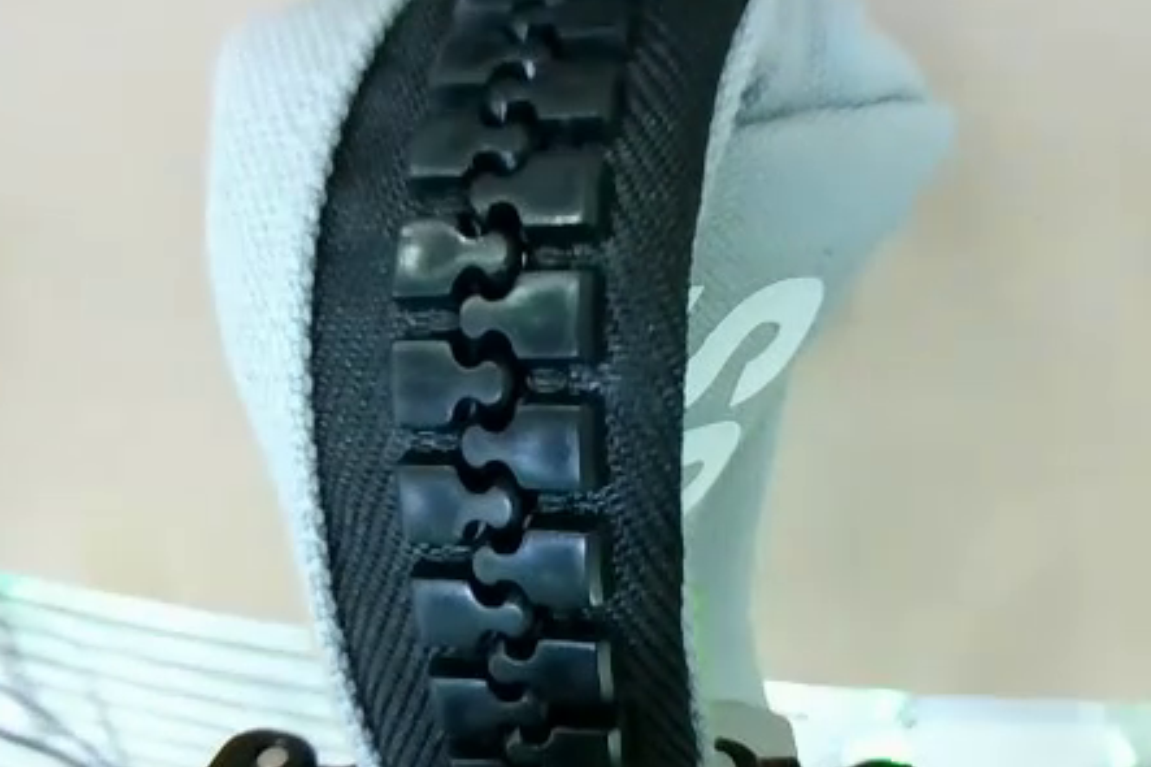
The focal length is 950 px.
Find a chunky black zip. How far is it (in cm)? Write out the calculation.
Pixel: (531, 469)
Opposite edges: (320, 451), (678, 471)
Apparent size = √((678 - 320)² + (471 - 451)²) = 359 px
Actual size ≈ 2.5 cm
Depth = focal length · actual size / apparent size = 950 · 2.5 / 359 = 6.6 cm
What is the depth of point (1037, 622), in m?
0.301
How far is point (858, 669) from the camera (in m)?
0.322
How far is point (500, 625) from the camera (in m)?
0.067
